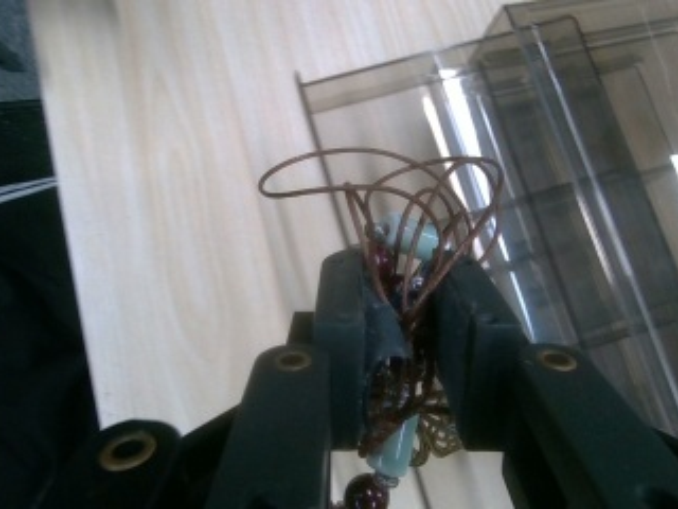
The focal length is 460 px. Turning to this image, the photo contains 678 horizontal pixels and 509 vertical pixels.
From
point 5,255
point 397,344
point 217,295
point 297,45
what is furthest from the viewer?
point 5,255

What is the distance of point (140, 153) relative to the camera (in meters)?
0.275

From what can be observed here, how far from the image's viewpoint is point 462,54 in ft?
1.012

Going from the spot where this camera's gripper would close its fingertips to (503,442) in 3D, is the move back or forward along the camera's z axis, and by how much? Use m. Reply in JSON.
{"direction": "back", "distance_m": 0.036}

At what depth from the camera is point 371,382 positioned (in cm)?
8.5

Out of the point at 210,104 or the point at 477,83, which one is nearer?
the point at 210,104

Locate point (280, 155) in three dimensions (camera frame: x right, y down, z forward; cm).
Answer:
(-3.5, -6.0, 28.3)

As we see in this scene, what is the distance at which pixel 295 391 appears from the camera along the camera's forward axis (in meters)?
0.064

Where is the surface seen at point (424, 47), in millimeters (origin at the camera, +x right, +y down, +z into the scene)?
(58, -139, 307)

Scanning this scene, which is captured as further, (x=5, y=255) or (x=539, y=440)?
(x=5, y=255)

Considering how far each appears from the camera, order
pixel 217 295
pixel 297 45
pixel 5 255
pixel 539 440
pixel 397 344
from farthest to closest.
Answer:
pixel 5 255
pixel 297 45
pixel 217 295
pixel 397 344
pixel 539 440

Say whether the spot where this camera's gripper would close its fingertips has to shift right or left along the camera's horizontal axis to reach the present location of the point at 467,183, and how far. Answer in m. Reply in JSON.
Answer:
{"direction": "right", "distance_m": 0.069}

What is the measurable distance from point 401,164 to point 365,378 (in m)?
0.227

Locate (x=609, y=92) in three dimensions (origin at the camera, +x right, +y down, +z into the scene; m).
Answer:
(0.188, -0.113, 0.312)

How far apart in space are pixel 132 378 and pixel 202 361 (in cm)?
3.7

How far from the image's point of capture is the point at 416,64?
0.303 m

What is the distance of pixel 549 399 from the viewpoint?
6.1 centimetres

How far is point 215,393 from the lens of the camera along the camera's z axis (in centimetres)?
25.5

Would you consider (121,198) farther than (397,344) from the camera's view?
Yes

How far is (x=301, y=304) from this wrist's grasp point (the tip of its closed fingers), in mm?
162

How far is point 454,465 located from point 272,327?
131mm

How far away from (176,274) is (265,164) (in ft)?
0.273

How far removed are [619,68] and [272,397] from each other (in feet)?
1.183

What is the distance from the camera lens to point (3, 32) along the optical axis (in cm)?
93.4

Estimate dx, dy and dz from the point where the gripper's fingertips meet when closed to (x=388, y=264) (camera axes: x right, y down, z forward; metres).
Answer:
(-0.001, -0.004, -0.011)

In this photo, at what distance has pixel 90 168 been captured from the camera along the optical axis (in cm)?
27.0

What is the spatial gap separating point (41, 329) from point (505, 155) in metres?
0.351
